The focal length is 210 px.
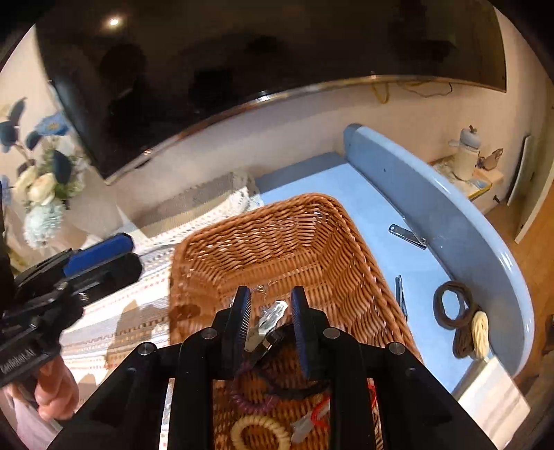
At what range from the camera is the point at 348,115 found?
0.340 metres

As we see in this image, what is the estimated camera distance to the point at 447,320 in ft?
0.487

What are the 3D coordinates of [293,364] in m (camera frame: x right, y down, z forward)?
(0.018, 0.116, 0.169)

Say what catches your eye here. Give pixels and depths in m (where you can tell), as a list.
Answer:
- chain [261,289]
- large dark television [263,52]
- patterned cloth [114,322]: 0.273 m
- wicker basket [277,242]: 0.254 m
- cream braided tie [480,332]
- worktop [374,222]: 0.264 m

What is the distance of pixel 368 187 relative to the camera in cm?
30.6

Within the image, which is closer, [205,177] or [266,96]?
[266,96]

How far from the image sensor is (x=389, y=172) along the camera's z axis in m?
0.253

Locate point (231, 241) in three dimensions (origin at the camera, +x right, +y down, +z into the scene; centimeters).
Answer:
(-4.8, 0.6, 24.5)

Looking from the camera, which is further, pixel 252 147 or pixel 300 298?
pixel 252 147

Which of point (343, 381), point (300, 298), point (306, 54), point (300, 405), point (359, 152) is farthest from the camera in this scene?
point (359, 152)

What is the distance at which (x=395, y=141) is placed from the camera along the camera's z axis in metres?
0.399

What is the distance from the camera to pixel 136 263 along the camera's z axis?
3.82 inches

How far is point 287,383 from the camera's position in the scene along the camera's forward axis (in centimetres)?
15.5

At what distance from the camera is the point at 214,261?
25.2 cm

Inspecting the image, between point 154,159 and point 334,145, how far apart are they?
1.119 feet

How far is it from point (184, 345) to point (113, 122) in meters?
0.249

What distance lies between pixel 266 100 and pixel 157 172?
9.46 inches

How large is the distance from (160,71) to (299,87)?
15.8cm
